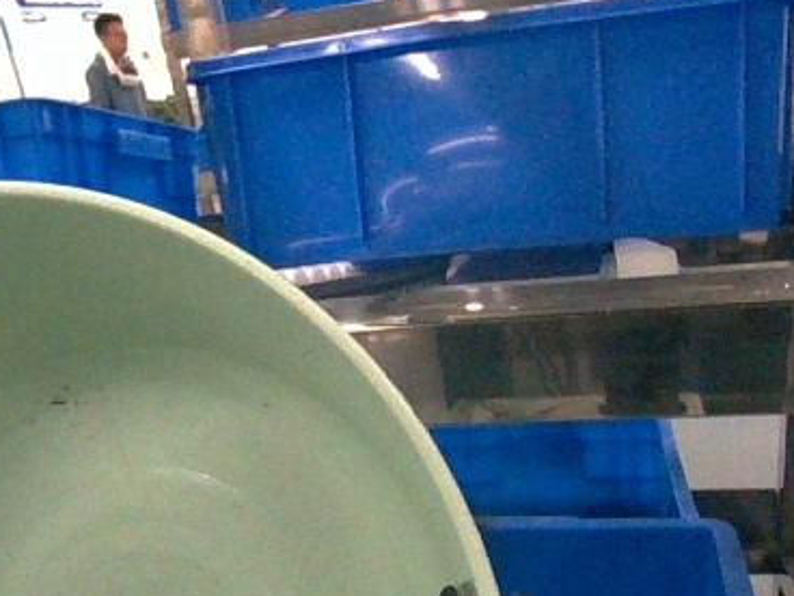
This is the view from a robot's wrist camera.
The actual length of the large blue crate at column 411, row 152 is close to 0.452 m.
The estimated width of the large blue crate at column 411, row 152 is 0.175 m.
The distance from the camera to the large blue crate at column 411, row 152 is 0.698 m.
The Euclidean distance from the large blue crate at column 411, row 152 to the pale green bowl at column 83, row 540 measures 0.617 m.
